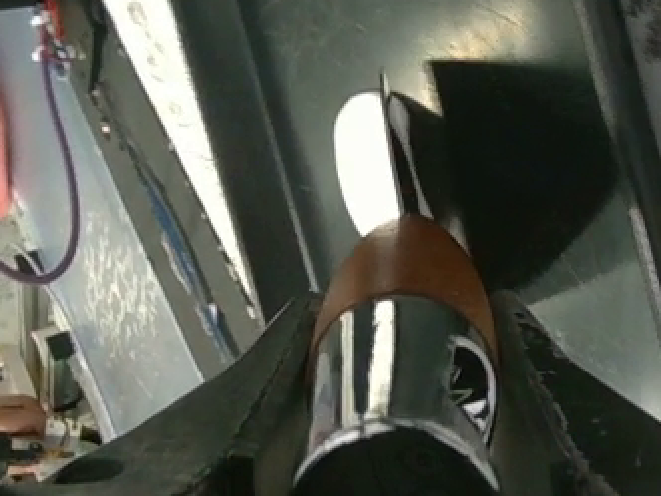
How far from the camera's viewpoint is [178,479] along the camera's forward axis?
2.87 inches

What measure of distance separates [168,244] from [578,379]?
47.6cm

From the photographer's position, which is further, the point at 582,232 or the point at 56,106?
the point at 56,106

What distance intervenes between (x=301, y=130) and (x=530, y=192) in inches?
5.52

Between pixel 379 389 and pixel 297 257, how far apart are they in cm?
29.4

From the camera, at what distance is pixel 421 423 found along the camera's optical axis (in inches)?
3.58

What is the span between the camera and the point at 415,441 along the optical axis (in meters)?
0.090

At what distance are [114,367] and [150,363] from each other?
0.138m

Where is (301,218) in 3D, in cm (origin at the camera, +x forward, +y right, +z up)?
(38.6, -1.2, 1.4)

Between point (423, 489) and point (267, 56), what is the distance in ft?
0.987

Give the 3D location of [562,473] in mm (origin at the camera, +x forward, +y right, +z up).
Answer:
(73, 20, -19)

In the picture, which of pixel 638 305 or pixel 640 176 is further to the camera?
pixel 638 305

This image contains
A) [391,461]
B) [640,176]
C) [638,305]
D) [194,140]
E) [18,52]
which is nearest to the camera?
[391,461]

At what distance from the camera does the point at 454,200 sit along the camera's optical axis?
0.918ft

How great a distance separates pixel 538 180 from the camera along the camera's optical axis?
0.241m

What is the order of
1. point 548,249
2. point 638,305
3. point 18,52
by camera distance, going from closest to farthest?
point 638,305, point 548,249, point 18,52

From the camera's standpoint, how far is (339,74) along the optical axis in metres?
0.323

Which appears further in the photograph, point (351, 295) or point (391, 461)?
point (351, 295)

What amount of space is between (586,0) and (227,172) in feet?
0.726

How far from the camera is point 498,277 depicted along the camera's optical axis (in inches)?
10.69

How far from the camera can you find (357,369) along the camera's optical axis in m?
0.103

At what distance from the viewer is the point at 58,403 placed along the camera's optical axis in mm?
1070

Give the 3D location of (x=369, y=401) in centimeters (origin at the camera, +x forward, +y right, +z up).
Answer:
(9.6, 0.5, -1.7)
